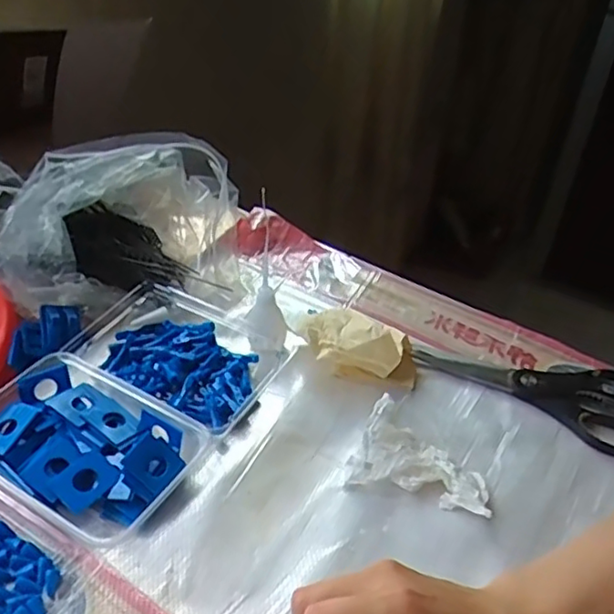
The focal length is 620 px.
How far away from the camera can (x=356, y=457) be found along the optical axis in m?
0.472

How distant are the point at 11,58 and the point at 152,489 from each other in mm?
523

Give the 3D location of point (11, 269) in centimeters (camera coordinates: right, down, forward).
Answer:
(-27.7, -3.5, 58.5)

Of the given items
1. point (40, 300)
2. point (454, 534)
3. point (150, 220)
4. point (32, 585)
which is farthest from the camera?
point (150, 220)

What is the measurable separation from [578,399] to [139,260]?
1.397 feet

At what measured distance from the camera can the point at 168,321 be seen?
1.934 feet

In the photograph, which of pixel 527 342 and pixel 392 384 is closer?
pixel 392 384

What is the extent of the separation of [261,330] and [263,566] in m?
0.210

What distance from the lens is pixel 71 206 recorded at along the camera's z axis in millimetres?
595

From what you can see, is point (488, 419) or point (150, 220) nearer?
point (488, 419)

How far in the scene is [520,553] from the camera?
44.4 centimetres

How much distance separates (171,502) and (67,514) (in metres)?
0.073

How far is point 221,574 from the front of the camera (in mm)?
419

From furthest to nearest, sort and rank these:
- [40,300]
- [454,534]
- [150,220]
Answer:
[150,220], [40,300], [454,534]

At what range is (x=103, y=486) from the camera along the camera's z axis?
17.71 inches

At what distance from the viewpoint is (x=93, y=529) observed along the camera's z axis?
442 mm

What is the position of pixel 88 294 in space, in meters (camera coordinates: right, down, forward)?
(-0.210, -0.012, 0.601)

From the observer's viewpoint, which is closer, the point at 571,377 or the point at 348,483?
the point at 348,483

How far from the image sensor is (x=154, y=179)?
2.179ft

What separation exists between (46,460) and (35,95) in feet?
1.609

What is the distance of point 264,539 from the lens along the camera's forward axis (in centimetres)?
44.0

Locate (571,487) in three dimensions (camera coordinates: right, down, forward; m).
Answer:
(0.207, 0.141, 0.488)

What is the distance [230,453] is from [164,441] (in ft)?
0.186
